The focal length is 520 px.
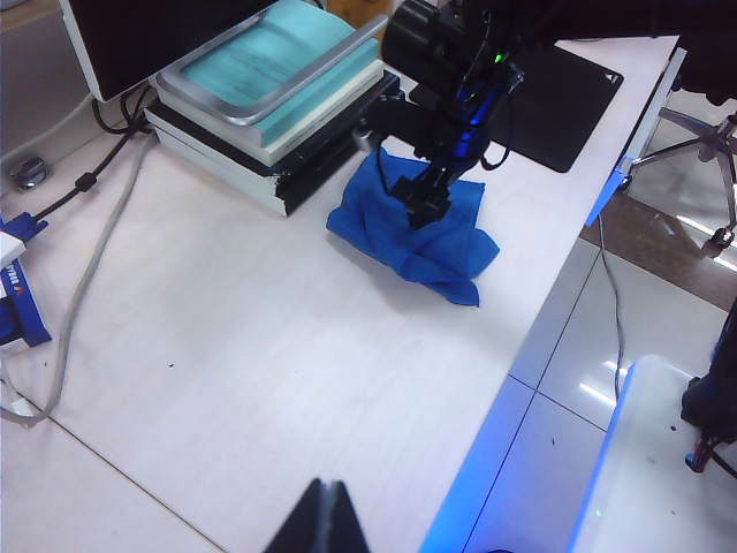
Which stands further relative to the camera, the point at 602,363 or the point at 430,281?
the point at 602,363

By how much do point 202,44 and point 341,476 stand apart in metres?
0.45

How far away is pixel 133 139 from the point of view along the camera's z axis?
0.70 m

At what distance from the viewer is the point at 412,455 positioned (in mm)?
502

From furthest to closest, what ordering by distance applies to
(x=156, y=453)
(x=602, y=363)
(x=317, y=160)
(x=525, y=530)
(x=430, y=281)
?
(x=602, y=363) → (x=525, y=530) → (x=317, y=160) → (x=430, y=281) → (x=156, y=453)

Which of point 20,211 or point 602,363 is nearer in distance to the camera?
point 20,211

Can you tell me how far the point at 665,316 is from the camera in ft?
5.29

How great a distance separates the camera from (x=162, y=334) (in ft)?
1.79

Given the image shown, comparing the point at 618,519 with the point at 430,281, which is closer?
the point at 618,519

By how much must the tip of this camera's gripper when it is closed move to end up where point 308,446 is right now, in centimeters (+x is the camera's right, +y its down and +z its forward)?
(-5.7, 12.2, 40.1)

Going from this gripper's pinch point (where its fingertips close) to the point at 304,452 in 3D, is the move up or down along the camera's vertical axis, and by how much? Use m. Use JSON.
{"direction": "down", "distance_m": 0.126}

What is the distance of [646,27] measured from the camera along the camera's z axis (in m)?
0.35

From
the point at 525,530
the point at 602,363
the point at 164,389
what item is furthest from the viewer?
the point at 602,363

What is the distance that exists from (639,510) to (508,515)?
80.3cm

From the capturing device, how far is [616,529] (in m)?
0.48

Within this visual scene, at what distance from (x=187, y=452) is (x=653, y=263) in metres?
1.66

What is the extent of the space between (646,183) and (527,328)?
1.64m

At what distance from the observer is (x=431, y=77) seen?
1.513 feet

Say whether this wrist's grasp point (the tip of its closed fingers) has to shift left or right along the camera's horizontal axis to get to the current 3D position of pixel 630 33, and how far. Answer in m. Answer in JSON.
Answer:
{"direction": "right", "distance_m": 0.183}

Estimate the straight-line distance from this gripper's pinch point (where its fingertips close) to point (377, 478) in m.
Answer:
0.42

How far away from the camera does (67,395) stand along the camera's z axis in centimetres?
49.7

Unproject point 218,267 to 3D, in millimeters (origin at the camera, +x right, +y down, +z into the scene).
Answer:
(-184, -12, 601)

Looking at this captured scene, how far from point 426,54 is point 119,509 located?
1.535 feet

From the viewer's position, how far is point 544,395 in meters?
1.41

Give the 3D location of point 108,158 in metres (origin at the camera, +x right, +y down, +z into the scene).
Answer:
(-0.339, -0.150, 0.661)

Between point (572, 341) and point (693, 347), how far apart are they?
0.37 meters

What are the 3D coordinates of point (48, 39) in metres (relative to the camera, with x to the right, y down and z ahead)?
(-0.353, -0.256, 0.561)
